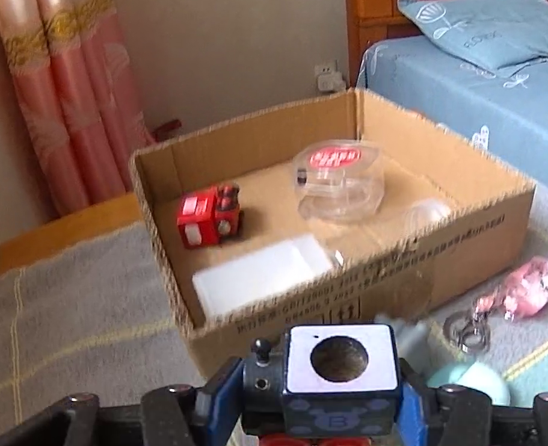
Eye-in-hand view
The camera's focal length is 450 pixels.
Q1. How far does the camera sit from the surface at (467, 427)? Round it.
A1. ~8 centimeters.

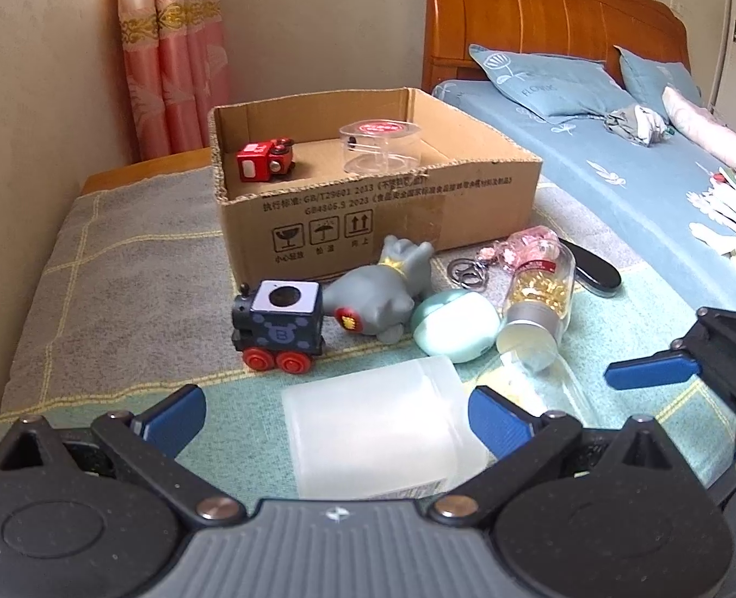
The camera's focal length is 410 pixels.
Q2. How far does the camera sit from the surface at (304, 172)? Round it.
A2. ~39 centimeters.

